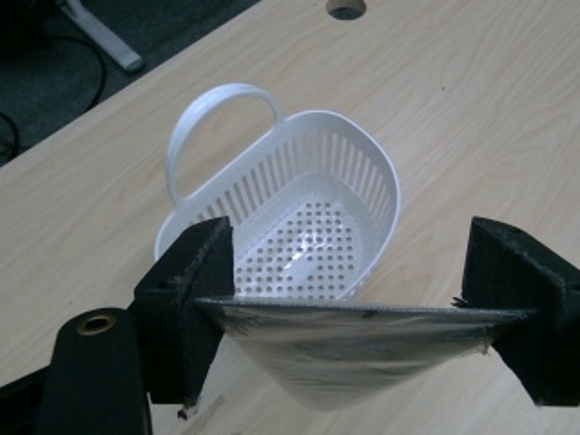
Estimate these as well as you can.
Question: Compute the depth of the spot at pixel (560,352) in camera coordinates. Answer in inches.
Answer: 2.6in

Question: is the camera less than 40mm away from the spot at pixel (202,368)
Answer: no

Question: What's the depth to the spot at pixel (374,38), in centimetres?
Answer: 45.1cm

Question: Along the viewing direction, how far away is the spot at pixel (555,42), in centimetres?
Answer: 43.3cm

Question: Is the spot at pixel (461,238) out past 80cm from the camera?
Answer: no

